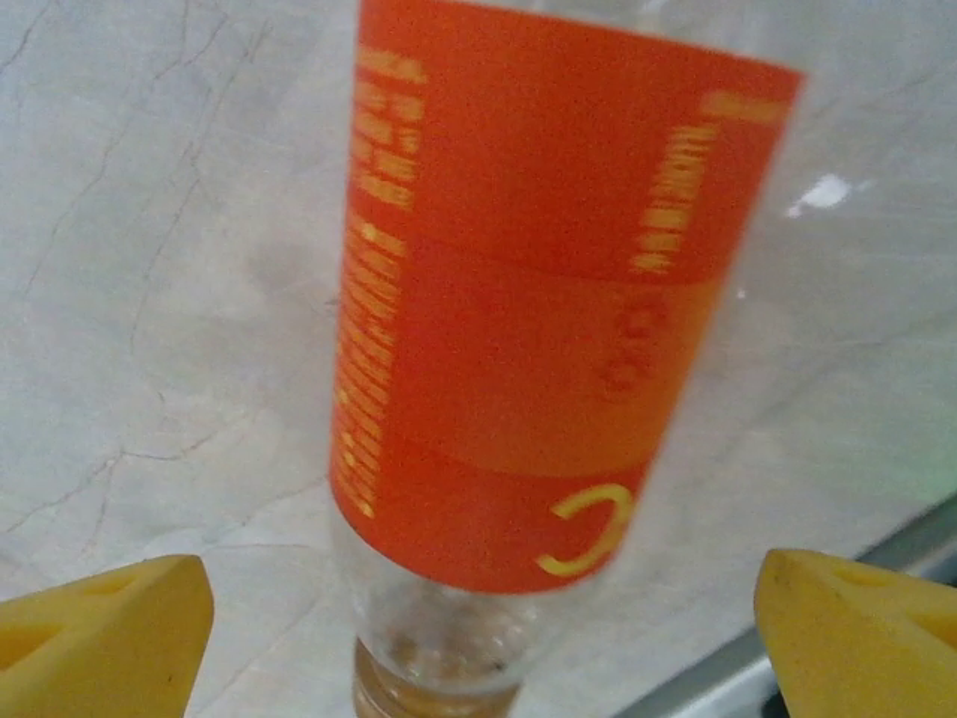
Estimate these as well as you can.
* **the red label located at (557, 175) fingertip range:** 6.3 cm
